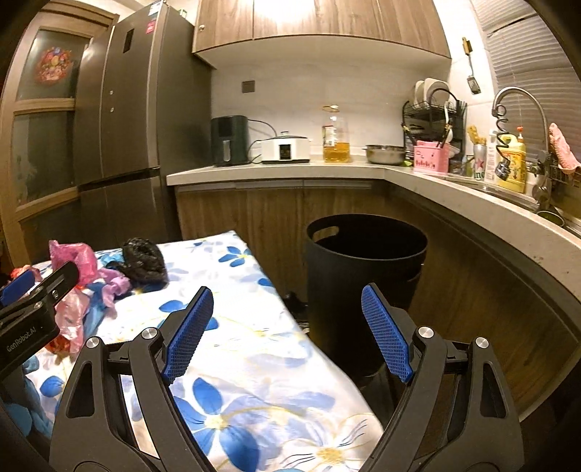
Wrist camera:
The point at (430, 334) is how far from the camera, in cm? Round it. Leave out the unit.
7
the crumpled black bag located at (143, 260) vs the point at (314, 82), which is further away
point at (314, 82)
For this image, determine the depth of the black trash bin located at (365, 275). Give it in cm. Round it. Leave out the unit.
29
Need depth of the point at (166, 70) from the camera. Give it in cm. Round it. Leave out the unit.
75
